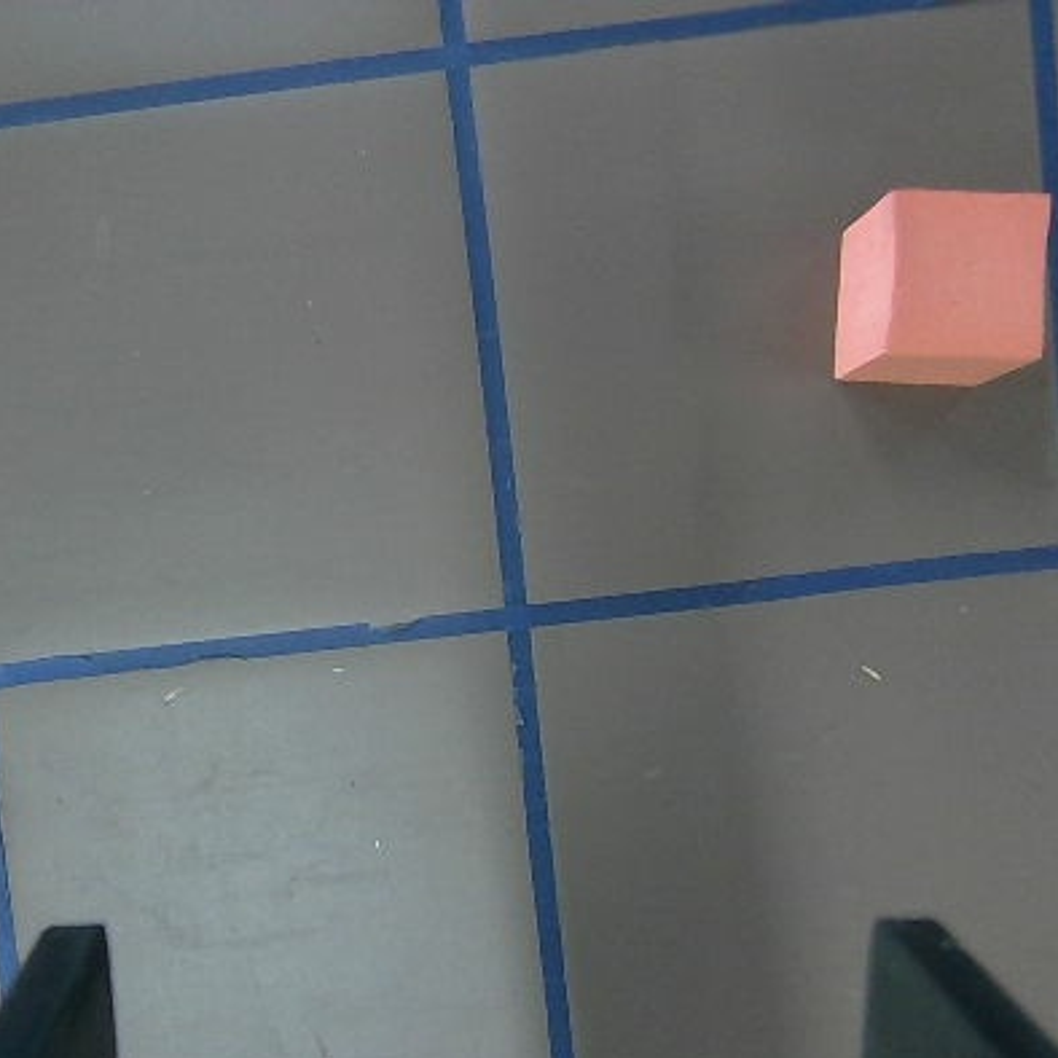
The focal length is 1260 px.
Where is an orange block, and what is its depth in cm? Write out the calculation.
Pixel: (941, 307)
Endpoints: (841, 283), (1042, 291)
Apparent size = sqrt((1042 - 841)^2 + (291 - 283)^2) = 201 px
Physical size ≈ 7.7 cm
Distance from the camera = focal length * physical size / apparent size = 1260 * 7.7 / 201 = 48.3 cm
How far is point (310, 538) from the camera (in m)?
0.54
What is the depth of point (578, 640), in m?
0.54
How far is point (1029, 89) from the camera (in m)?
0.52
